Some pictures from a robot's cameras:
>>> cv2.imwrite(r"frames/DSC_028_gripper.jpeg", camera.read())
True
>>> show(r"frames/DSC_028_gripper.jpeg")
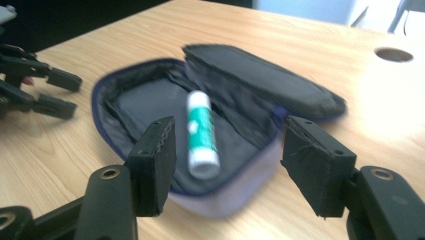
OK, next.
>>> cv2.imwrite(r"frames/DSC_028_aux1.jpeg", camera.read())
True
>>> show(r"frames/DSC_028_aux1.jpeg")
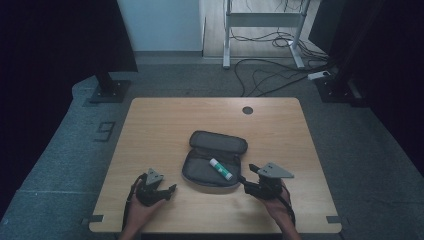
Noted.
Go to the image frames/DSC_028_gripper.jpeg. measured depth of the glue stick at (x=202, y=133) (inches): 7.9
